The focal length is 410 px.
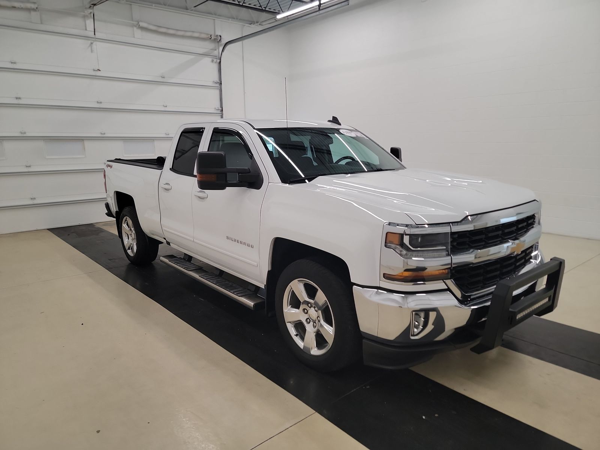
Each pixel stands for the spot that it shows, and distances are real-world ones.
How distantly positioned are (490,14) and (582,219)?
13.2 feet

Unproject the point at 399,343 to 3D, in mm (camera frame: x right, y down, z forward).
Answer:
(560, 665, 2283)

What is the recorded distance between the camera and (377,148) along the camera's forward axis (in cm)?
402

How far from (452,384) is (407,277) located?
1.03 metres

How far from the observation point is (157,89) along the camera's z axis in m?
9.44

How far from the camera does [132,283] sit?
15.8ft

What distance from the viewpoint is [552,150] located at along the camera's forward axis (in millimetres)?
7039

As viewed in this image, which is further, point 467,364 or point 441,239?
point 467,364

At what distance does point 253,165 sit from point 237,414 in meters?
1.79

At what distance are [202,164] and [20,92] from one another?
6.90 m

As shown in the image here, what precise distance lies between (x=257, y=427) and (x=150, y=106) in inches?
340

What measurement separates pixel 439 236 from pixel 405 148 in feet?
24.0

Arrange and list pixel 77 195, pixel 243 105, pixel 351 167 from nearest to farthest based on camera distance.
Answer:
pixel 351 167 → pixel 77 195 → pixel 243 105

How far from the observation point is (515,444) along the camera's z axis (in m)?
2.19

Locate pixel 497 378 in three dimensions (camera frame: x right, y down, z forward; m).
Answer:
(1.36, 1.06, 2.81)

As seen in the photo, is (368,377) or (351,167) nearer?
(368,377)

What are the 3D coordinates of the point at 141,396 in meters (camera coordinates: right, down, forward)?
(-1.03, 1.12, 2.67)

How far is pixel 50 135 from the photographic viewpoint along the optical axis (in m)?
8.10

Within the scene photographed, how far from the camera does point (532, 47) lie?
7.01 m

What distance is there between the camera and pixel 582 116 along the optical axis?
21.7 ft

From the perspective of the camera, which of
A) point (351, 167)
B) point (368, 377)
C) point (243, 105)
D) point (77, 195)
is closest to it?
point (368, 377)

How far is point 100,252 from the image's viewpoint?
20.6 feet
